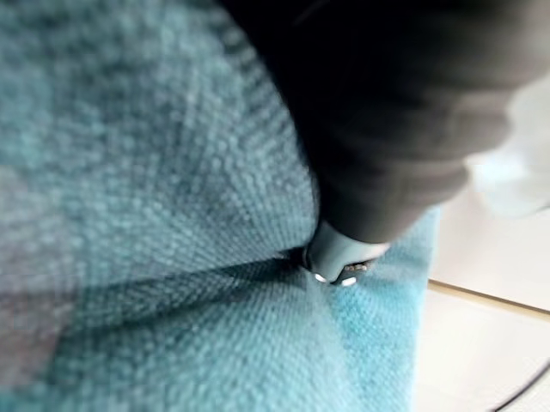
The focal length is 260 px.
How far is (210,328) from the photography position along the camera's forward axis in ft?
0.205

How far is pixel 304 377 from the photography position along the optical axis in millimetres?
71

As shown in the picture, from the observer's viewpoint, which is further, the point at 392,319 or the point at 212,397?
the point at 392,319

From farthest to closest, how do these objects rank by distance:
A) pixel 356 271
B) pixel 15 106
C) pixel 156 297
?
1. pixel 356 271
2. pixel 156 297
3. pixel 15 106

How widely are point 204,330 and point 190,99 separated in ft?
0.167

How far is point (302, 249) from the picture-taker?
0.285 feet

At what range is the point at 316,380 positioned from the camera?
2.89 inches

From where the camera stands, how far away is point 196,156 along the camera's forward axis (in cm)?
5.5

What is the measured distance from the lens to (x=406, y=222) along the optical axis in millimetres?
72

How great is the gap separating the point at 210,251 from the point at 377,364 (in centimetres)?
7.5

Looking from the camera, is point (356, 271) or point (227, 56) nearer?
point (227, 56)

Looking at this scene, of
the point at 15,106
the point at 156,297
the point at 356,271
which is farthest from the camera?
the point at 356,271

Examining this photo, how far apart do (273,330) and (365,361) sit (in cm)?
4.5

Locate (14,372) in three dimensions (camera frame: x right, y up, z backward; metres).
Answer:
(-0.047, -0.028, -0.044)

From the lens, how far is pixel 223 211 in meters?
0.063

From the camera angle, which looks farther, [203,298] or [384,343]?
[384,343]

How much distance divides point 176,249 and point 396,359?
89 mm

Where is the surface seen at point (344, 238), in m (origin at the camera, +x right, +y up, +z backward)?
(0.018, -0.008, -0.077)

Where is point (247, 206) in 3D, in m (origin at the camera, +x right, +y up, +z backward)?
(-0.009, 0.002, -0.064)

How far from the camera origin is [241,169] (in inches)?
2.33

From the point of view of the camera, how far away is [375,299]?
105 mm

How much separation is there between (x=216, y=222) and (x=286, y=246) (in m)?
0.024

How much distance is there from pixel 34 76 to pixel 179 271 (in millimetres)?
46
